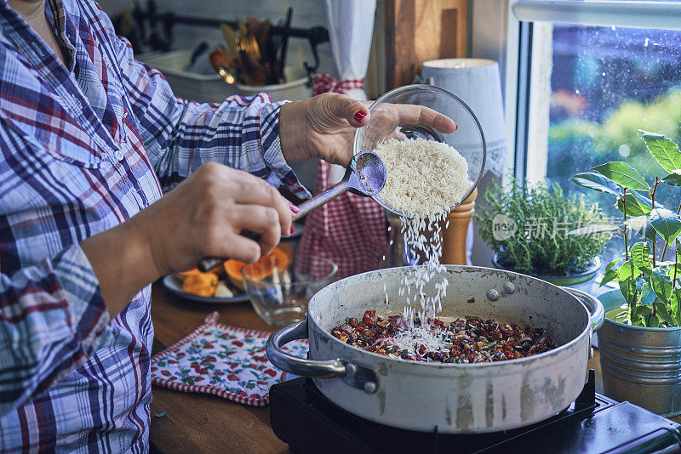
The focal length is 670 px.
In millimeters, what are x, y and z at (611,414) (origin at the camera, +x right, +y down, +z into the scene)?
(332, 230, 821)

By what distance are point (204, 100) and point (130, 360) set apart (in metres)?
1.29

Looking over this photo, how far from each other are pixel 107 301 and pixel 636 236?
1065 mm

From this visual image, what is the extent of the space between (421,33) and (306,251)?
635 millimetres

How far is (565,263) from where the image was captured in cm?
124

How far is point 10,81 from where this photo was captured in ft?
2.48

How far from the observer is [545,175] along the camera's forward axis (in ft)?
5.31

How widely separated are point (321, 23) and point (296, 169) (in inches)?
18.6

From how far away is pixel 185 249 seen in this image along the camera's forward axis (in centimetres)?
68

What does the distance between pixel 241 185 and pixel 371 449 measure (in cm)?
34

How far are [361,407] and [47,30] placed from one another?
644 mm

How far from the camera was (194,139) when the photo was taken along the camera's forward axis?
3.85 ft

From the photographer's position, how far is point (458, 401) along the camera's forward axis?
698 millimetres

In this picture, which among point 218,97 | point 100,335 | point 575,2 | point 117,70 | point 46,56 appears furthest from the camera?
point 218,97

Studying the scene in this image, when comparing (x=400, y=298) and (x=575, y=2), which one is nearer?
(x=400, y=298)

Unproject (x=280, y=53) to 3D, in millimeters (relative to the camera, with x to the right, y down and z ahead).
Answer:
(-184, -534, 2057)

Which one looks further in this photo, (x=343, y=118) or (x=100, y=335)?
(x=343, y=118)

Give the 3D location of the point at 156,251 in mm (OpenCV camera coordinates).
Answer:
(-187, 25, 678)

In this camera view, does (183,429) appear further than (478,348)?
Yes

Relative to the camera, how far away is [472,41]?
164cm

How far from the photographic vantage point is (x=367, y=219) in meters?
1.76

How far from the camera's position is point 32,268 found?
652mm

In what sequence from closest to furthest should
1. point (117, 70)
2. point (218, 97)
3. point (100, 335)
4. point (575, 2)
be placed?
point (100, 335) < point (117, 70) < point (575, 2) < point (218, 97)
